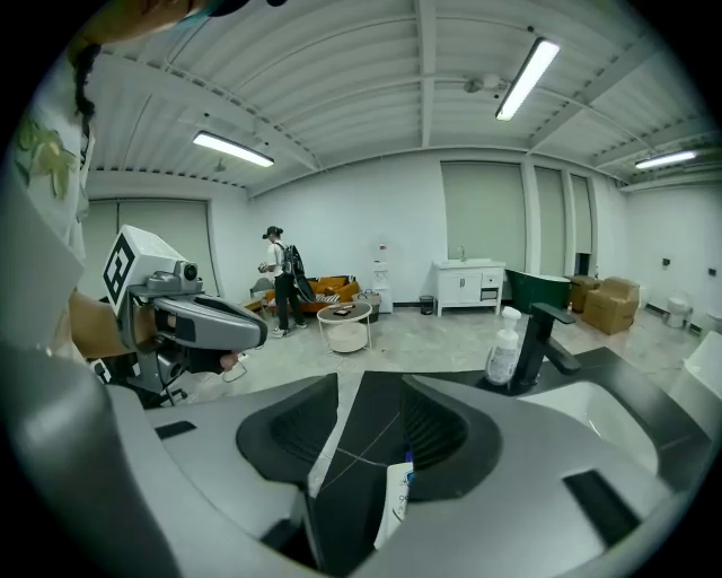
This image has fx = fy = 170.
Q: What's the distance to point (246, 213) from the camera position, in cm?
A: 344.2
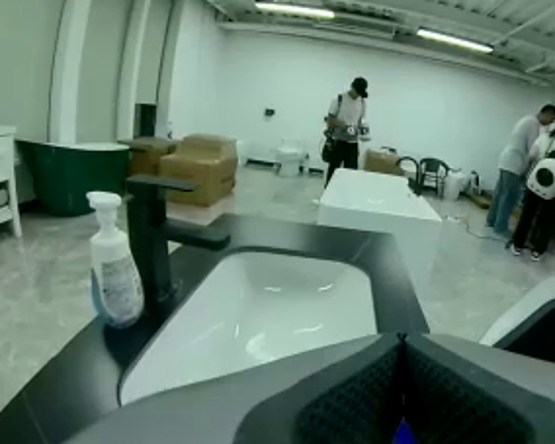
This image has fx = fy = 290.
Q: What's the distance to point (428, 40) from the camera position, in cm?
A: 410.0
